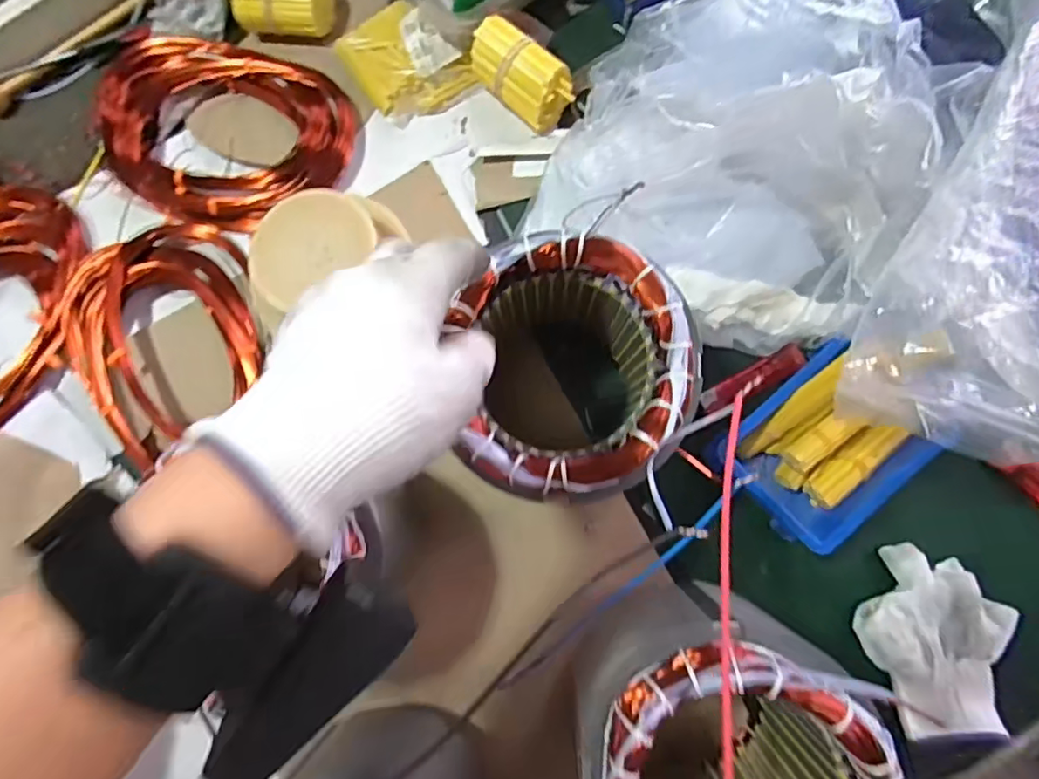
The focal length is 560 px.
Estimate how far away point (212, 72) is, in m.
0.474
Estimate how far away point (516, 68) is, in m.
0.427
